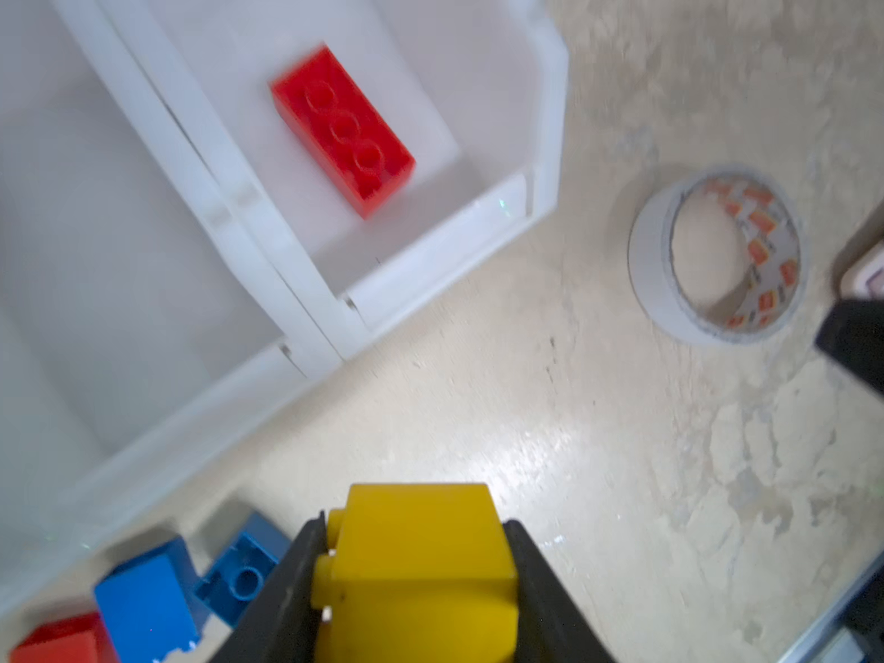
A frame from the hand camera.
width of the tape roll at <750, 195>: 9.5 cm
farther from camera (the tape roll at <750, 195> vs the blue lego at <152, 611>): the tape roll
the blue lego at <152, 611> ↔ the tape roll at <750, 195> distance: 35.9 cm
